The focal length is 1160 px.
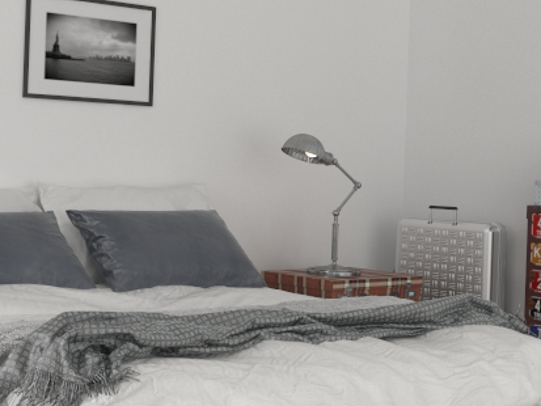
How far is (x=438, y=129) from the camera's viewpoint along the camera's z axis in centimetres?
674

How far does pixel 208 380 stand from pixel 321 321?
0.89m

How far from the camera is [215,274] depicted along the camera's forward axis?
16.7 feet

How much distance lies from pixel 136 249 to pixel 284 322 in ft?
4.05

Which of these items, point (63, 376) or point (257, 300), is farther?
point (257, 300)

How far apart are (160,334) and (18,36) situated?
225cm

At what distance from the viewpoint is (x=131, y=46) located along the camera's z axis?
5550mm

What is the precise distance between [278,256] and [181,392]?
3.26m

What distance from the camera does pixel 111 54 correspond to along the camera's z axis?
5477 mm

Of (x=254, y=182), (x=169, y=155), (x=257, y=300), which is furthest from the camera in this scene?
(x=254, y=182)

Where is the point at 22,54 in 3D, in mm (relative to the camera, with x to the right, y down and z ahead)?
(-1115, -669, 5159)

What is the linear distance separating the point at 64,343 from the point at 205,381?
0.40 meters

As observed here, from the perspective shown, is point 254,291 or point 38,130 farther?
point 38,130

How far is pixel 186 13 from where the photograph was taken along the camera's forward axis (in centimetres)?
577

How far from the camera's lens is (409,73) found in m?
6.90

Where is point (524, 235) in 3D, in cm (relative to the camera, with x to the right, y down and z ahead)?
(136, 17, 630)

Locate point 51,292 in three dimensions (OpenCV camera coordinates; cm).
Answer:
(-83, 34, 441)

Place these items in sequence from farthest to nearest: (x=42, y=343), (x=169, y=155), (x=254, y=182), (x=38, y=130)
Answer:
(x=254, y=182)
(x=169, y=155)
(x=38, y=130)
(x=42, y=343)

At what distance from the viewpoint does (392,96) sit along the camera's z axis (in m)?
6.83

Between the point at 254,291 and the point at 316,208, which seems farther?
the point at 316,208

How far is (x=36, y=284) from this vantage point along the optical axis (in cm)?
445

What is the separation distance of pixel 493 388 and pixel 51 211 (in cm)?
208

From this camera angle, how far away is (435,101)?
6752mm
